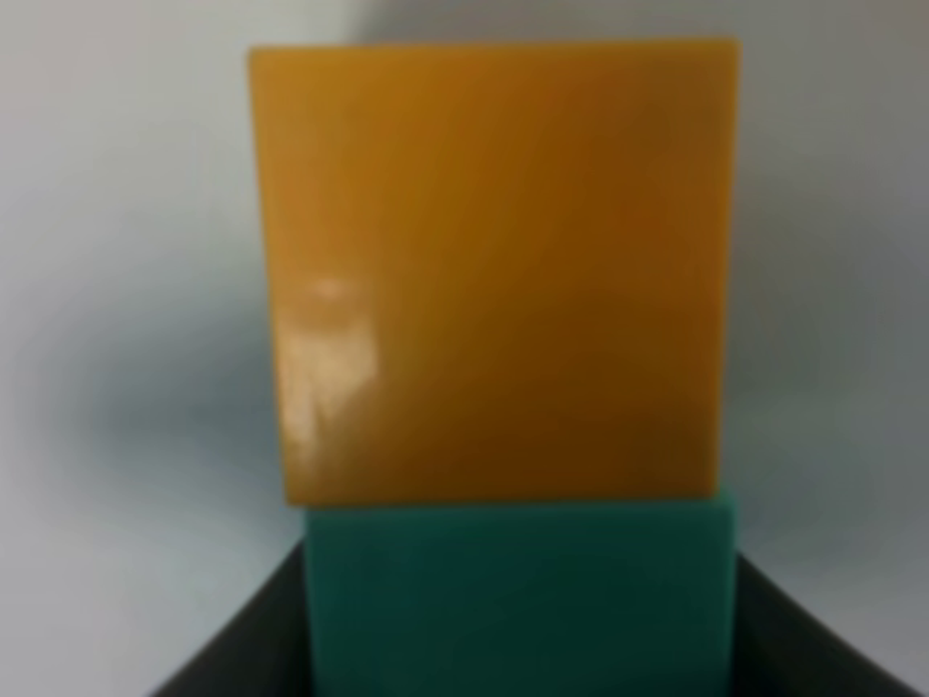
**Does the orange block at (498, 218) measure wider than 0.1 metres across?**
no

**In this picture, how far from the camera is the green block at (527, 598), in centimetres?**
Its depth is about 9.4 centimetres.

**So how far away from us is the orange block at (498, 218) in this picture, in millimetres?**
I'd estimate 86 millimetres.

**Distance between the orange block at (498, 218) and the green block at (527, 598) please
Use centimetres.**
4.0 centimetres or so.

